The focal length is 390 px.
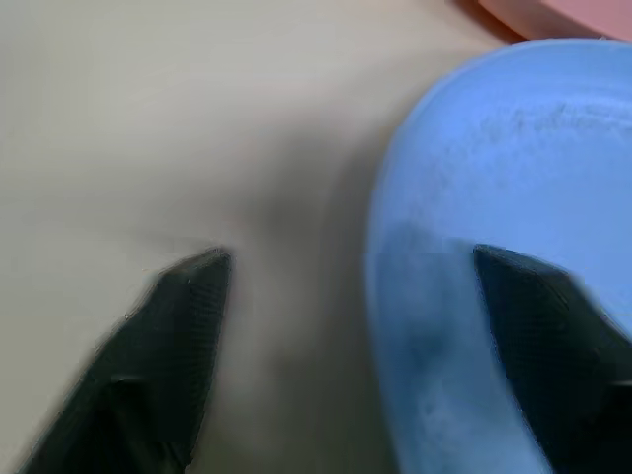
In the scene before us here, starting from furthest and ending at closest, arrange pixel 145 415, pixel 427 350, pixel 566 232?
pixel 566 232 → pixel 427 350 → pixel 145 415

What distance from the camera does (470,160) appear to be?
12.4cm

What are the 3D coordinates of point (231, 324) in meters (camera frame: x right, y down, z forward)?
(-0.020, 0.022, 0.096)

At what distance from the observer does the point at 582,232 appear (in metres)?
0.125

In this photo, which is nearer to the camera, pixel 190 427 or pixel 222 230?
pixel 190 427

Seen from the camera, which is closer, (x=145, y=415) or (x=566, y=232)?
(x=145, y=415)

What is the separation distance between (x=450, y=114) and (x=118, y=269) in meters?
0.104

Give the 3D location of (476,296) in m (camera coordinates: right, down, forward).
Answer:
(0.044, 0.016, 0.103)

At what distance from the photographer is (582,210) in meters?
0.128

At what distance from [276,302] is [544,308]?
60mm

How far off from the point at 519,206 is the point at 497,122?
0.029m

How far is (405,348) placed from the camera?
0.306 feet

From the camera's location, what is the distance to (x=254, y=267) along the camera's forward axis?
104mm

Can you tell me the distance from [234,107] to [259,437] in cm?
10.0

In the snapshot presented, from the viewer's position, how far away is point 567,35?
0.148 m

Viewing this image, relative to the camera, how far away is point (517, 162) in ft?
0.425

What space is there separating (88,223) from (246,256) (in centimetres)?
4.4

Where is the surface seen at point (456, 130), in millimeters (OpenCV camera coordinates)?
(46, -33, 121)

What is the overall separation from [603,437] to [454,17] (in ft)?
0.556

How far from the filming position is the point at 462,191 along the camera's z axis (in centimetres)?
12.0

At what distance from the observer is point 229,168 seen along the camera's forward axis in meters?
0.118

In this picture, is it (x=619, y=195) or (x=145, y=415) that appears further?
(x=619, y=195)

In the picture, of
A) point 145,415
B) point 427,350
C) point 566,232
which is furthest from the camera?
point 566,232
